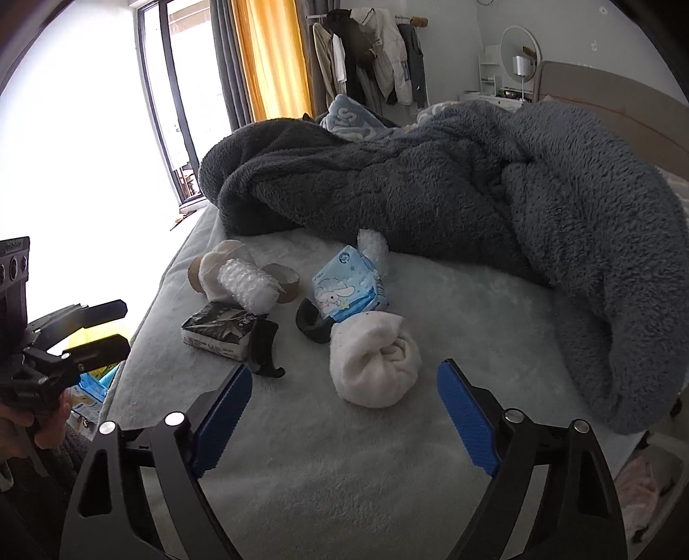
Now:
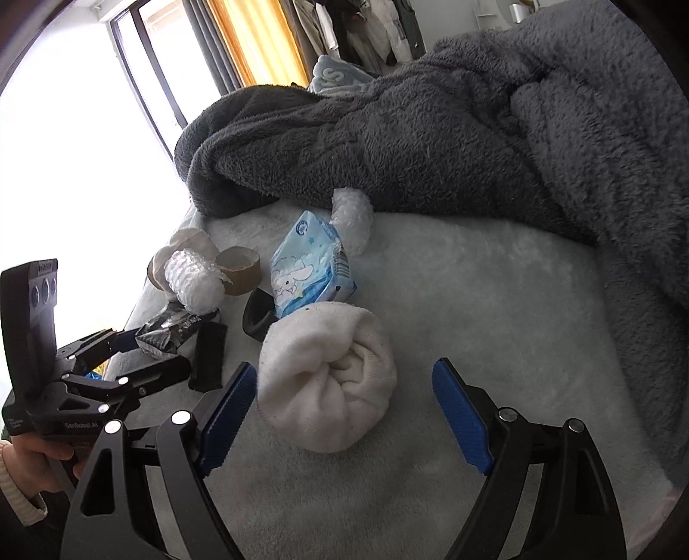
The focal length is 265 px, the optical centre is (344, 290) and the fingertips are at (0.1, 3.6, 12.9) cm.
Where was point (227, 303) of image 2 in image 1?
[273, 308]
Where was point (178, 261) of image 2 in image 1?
[236, 268]
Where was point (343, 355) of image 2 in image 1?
[391, 344]
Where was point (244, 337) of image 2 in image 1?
[296, 334]
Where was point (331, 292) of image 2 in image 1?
[374, 306]
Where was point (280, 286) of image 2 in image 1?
[325, 299]
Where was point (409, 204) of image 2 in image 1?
[415, 248]
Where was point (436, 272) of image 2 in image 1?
[437, 299]
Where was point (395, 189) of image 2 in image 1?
[407, 236]
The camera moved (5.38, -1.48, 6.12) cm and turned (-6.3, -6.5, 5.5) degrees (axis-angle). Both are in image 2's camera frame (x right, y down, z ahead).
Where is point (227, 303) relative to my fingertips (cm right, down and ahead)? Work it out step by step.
In image 1: (273, 308)
Lens distortion: too large to triangulate
Estimated depth: about 20.4 cm
Right of the camera: about -9.7 cm
Down from the camera: about 1.1 cm
From the fingertips = (right, down, depth) - fingertips = (-9.7, 1.1, 20.4) - (0.1, 3.6, 12.9) = (-9.8, -2.5, 7.5) cm
Would the fingertips close on that exact spot? no
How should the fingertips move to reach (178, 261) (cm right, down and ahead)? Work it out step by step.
In image 1: (236, 268)
Lens distortion: too large to triangulate
Estimated depth: about 17.8 cm
Right of the camera: about -13.0 cm
Down from the camera: about -2.3 cm
From the fingertips = (right, down, depth) - fingertips = (-13.0, -2.3, 17.8) - (0.1, 3.6, 12.9) = (-13.1, -5.9, 4.9) cm
Would the fingertips close on that exact spot? no
